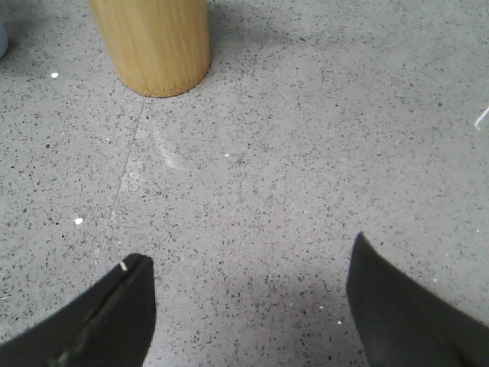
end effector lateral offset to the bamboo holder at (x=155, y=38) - Left by 6.2 cm
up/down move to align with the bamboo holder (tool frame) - Up by 6.7 cm
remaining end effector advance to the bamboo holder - 16.9 cm
